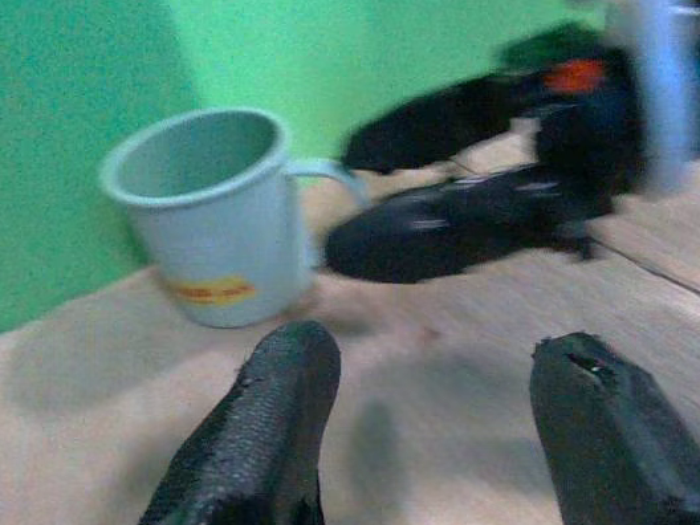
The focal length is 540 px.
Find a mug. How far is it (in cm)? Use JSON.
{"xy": [218, 211], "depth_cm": 21.3}
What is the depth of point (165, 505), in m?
0.060
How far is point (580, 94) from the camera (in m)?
0.144
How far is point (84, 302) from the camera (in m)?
0.304
